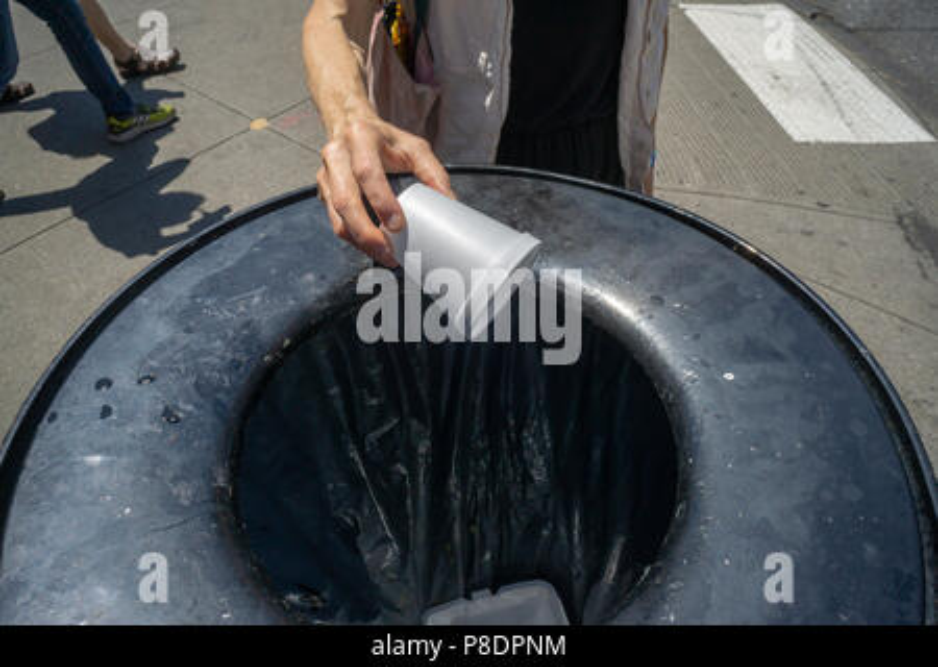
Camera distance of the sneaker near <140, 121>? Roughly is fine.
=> 3.1 meters
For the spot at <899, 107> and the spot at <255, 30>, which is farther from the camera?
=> the spot at <255, 30>
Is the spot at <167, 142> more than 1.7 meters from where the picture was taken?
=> yes
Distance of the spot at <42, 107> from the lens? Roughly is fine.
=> 3.3 meters
